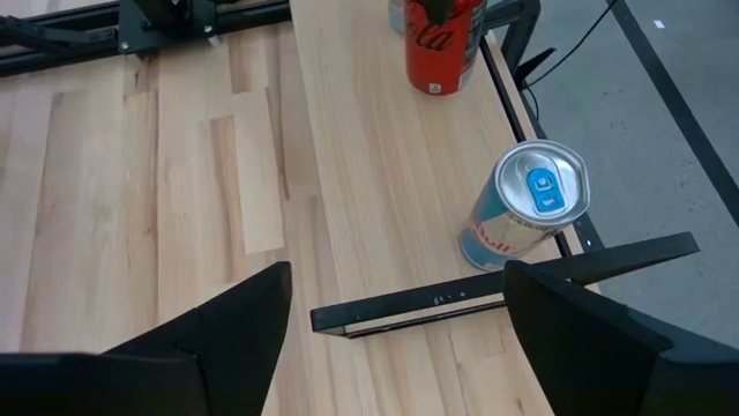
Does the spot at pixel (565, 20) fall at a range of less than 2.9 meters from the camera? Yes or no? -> yes
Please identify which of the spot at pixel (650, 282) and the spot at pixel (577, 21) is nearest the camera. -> the spot at pixel (650, 282)
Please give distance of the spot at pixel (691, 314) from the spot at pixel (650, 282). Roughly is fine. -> ~0.13 meters
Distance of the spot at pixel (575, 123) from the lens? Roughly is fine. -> ~1.36 meters
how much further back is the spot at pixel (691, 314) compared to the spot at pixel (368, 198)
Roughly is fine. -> ~0.76 meters
